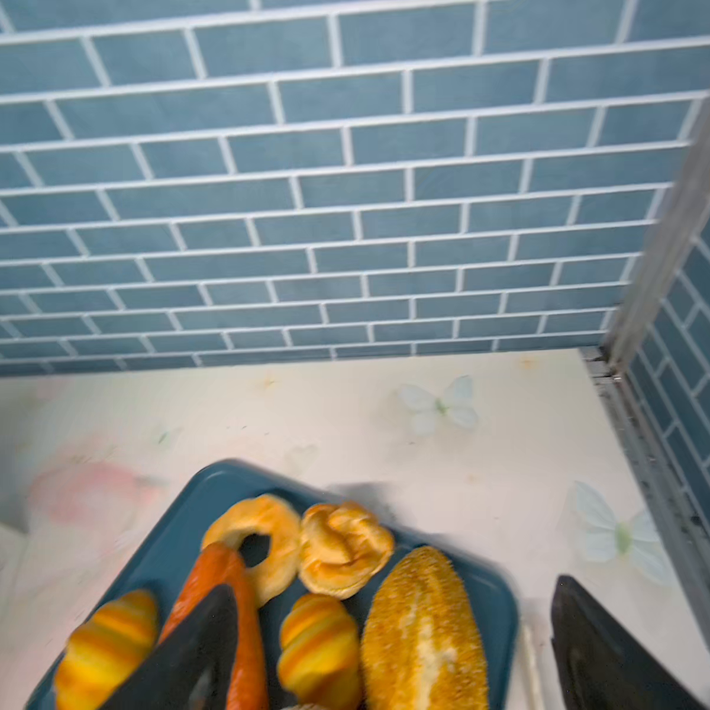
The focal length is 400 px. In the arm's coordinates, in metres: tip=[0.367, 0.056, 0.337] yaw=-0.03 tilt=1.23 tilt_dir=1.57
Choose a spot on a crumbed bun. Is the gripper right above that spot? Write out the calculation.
Crumbed bun: pixel (423, 652)
Spot straight below the gripper: below the picture
Offset right in the picture ≈ 0.012 m
Offset up in the picture ≈ 0.039 m
Picture right, in the arm's axes = (cos(yaw), sin(yaw)) = (cos(-0.03), sin(-0.03)) = (1.000, -0.030)
Picture up, in the arm's axes = (-sin(yaw), cos(yaw)) = (0.030, 1.000)
Move = offset right × picture right + offset up × picture up = 0.012 × (1.000, -0.030) + 0.039 × (0.030, 1.000) = (0.013, 0.039) m
Target = tip + move = (0.367, 0.056) + (0.013, 0.039) = (0.380, 0.095) m
Length of the move = √(0.013² + 0.039²) = 0.041 m
Lined up (within 0.02 m)? 0.041 ≥ 0.02, so no
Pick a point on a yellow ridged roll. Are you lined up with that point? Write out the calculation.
Yellow ridged roll: pixel (316, 669)
Spot straight below the gripper: below the picture
Offset right in the picture ≈ -0.072 m
Offset up in the picture ≈ 0.033 m
Picture right, in the arm's axes = (cos(yaw), sin(yaw)) = (cos(-0.03), sin(-0.03)) = (1.000, -0.030)
Picture up, in the arm's axes = (-sin(yaw), cos(yaw)) = (0.030, 1.000)
Move = offset right × picture right + offset up × picture up = -0.072 × (1.000, -0.030) + 0.033 × (0.030, 1.000) = (-0.071, 0.035) m
Target = tip + move = (0.367, 0.056) + (-0.071, 0.035) = (0.296, 0.091) m
Length of the move = √((-0.071)² + 0.035²) = 0.079 m
Lined up (within 0.02 m)? 0.079 ≥ 0.02, so no
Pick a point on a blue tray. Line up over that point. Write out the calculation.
Blue tray: pixel (230, 481)
Spot straight below the gripper: below the picture
Offset right in the picture ≈ -0.208 m
Offset up in the picture ≈ 0.218 m
Picture right, in the arm's axes = (cos(yaw), sin(yaw)) = (cos(-0.03), sin(-0.03)) = (1.000, -0.030)
Picture up, in the arm's axes = (-sin(yaw), cos(yaw)) = (0.030, 1.000)
Move = offset right × picture right + offset up × picture up = -0.208 × (1.000, -0.030) + 0.218 × (0.030, 1.000) = (-0.201, 0.224) m
Target = tip + move = (0.367, 0.056) + (-0.201, 0.224) = (0.166, 0.280) m
Length of the move = √((-0.201)² + 0.224²) = 0.301 m
Lined up before the move (within 0.02 m)? 0.301 ≥ 0.02, so no
